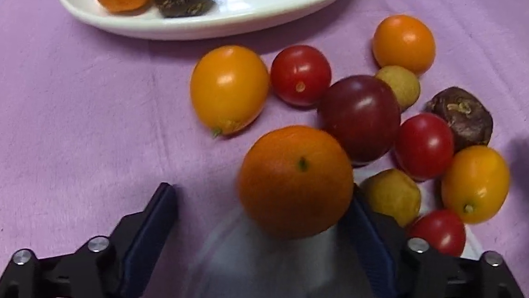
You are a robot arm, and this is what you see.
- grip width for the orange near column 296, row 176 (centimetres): 4.1
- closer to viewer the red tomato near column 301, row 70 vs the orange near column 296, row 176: orange
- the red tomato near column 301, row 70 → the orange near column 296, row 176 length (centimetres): 5.3
